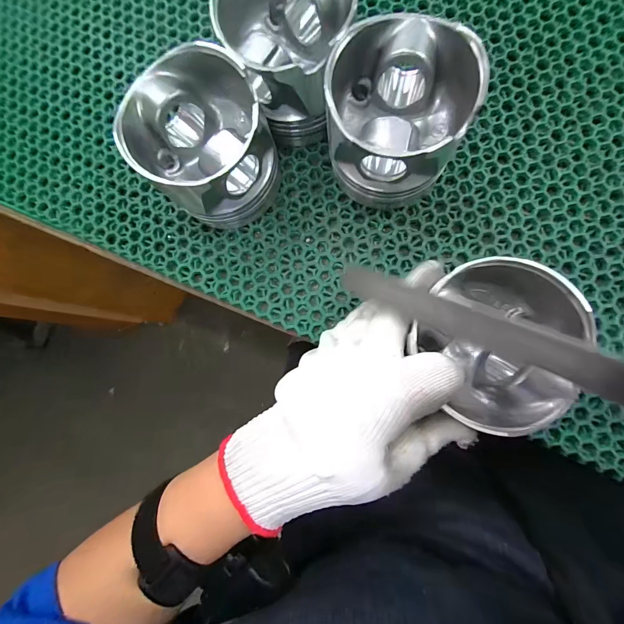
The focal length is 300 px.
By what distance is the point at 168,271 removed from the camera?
25.1 centimetres

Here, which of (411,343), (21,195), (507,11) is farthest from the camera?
(21,195)

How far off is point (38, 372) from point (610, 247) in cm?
143.5

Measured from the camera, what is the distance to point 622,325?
0.699ft

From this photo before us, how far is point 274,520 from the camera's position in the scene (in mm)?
169

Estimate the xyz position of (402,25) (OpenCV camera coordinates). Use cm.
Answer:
(5.3, -16.7, 17.8)

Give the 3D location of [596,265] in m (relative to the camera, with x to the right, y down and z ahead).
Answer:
(0.207, -0.033, 0.220)

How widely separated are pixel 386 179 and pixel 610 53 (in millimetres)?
218

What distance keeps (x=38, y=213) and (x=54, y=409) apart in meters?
1.206

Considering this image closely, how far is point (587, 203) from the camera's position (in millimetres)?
223

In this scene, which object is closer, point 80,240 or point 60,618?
point 60,618

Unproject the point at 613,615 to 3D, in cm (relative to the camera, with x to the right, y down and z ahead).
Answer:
(31.3, 31.5, 31.4)

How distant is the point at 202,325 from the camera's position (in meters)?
1.030

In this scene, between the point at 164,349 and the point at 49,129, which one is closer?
the point at 49,129

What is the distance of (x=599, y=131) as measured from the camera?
22.7 centimetres

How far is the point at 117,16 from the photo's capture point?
27.9 cm

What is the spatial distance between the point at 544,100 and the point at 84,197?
0.383 m

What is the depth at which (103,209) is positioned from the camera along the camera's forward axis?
263mm

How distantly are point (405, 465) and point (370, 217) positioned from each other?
0.175 m

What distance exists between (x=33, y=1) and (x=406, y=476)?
510 millimetres

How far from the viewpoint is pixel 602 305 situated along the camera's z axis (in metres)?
0.215

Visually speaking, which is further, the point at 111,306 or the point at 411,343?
the point at 111,306

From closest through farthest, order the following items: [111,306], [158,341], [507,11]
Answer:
1. [507,11]
2. [111,306]
3. [158,341]
